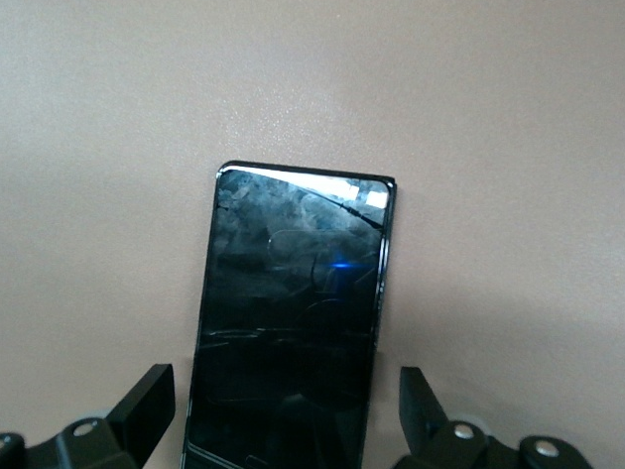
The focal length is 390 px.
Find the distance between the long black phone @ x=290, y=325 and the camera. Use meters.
0.156 m
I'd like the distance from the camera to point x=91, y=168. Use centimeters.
17.1 cm
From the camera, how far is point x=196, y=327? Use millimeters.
166 mm
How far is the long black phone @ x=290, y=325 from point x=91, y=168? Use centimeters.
11.3 cm
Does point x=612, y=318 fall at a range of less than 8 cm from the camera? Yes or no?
no
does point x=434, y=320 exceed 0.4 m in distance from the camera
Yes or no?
no
